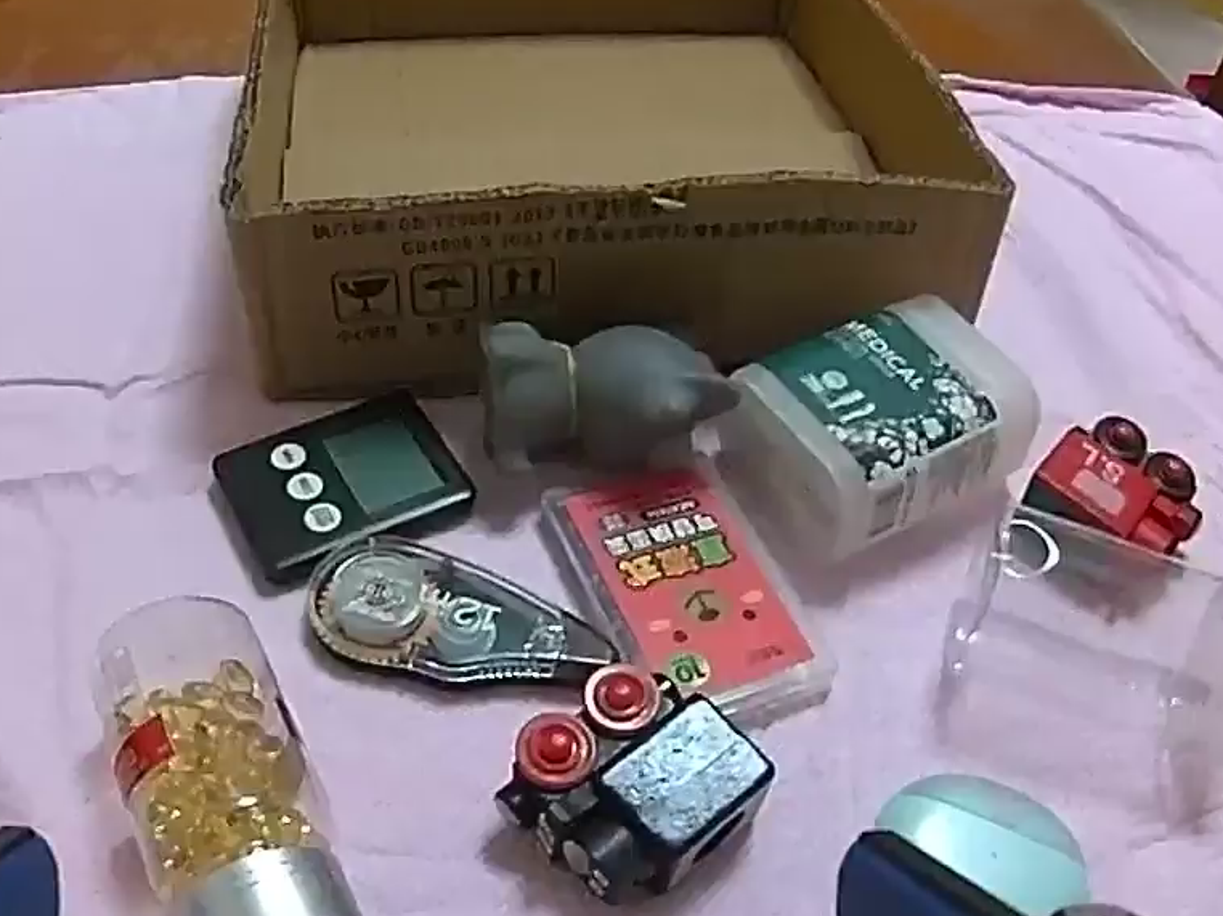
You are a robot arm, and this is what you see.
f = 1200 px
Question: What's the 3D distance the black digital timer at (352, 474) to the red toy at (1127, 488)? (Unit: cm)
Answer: around 24.4 centimetres

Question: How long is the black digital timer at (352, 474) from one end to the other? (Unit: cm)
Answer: around 6.9 centimetres

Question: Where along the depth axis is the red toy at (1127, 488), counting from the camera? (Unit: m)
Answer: around 0.331 metres

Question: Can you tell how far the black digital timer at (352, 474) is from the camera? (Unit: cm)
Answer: around 36.6 centimetres

